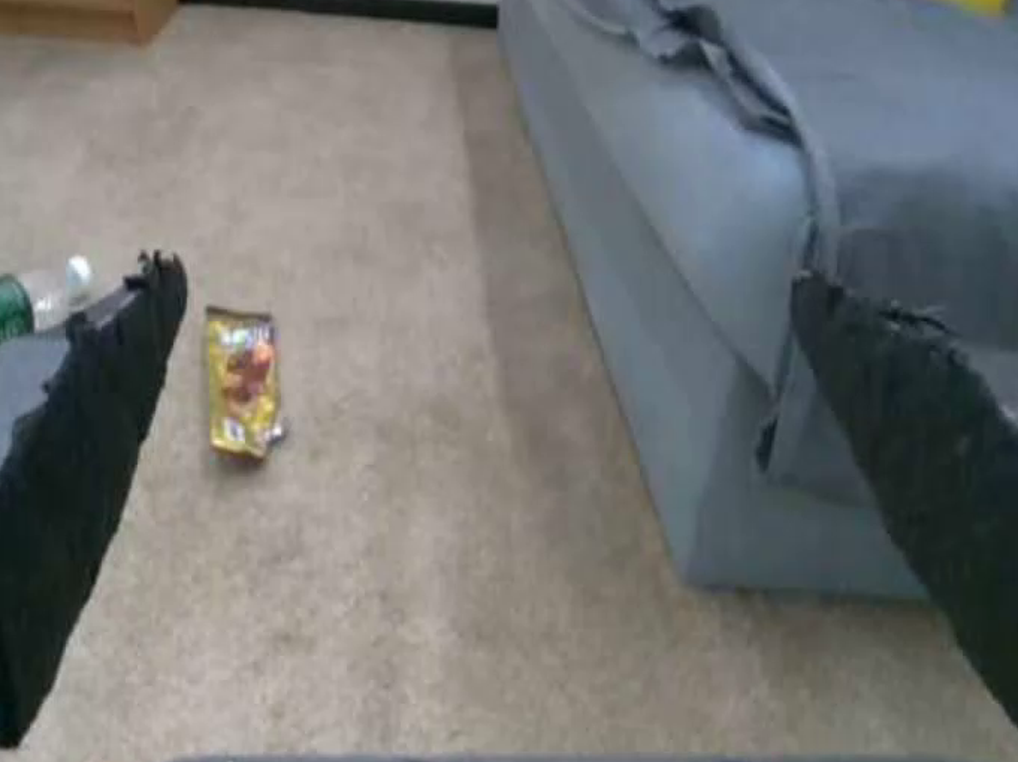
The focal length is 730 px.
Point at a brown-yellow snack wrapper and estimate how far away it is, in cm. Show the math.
Pixel: (242, 362)
Endpoints: (207, 384), (279, 381)
Size in pixels = √((279 − 207)² + (384 − 381)²) = 72 px
True size ≈ 7.2 cm
Depth = focal length × true size / size in pixels = 730 × 7.2 / 72 = 73.0 cm
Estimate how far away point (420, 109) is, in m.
1.420
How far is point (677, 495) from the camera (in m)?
0.615
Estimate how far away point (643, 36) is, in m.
0.672
